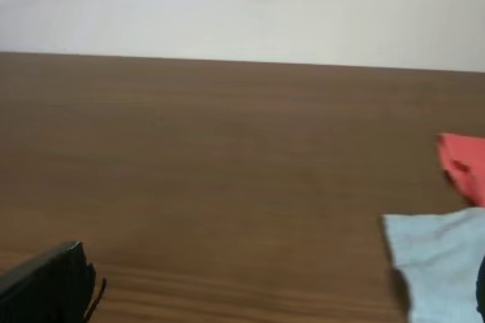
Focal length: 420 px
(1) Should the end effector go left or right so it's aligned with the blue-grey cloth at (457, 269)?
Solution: Pretty sure it's right.
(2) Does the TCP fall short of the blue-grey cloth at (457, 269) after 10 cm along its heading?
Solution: yes
